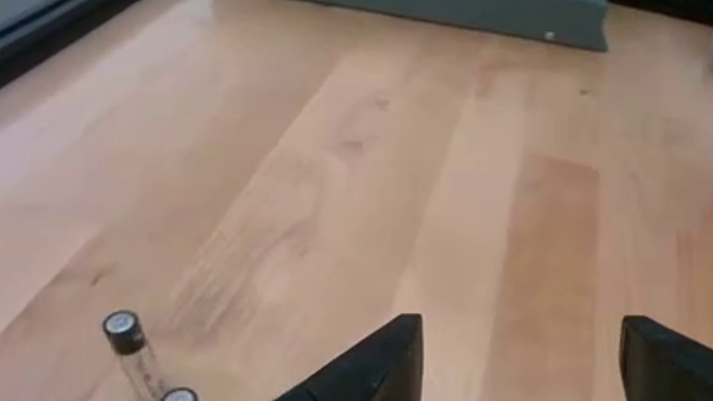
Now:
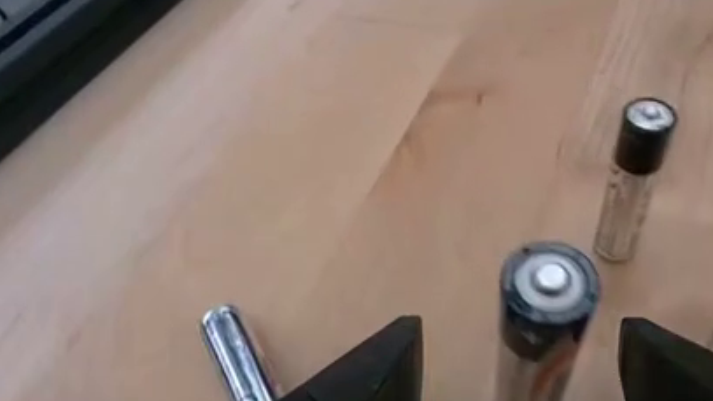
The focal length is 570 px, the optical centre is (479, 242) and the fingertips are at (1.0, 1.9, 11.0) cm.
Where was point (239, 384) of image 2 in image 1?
out of view
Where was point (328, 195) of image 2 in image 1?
out of view
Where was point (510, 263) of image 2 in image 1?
out of view
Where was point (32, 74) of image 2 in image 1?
out of view
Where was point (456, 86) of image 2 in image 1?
[80, 270]
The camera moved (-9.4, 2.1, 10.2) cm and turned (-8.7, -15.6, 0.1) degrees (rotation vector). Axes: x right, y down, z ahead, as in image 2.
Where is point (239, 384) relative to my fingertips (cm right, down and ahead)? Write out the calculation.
Match in image 1: out of view, so can't triangulate
Estimated depth ≈ 11.5 cm
Right of the camera = (x - centre x) · depth / focal length = (239 - 479) · 11.5 / 570 = -4.8 cm
Down from the camera = (y - centre y) · depth / focal length = (384 - 242) · 11.5 / 570 = 2.9 cm
From the fingertips = (right, down, depth) - fingertips = (-4.8, 2.9, 11.5) - (1.0, 1.9, 11.0) = (-5.8, 1.0, 0.5) cm
Between the fingers? no
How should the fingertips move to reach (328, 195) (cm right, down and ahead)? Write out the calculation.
Match in image 1: out of view, so can't triangulate
Estimated depth ≈ 15.5 cm
Right of the camera = (x - centre x) · depth / focal length = (328 - 479) · 15.5 / 570 = -4.1 cm
Down from the camera = (y - centre y) · depth / focal length = (195 - 242) · 15.5 / 570 = -1.3 cm
From the fingertips = (right, down, depth) - fingertips = (-4.1, -1.3, 15.5) - (1.0, 1.9, 11.0) = (-5.1, -3.2, 4.5) cm
Between the fingers? no
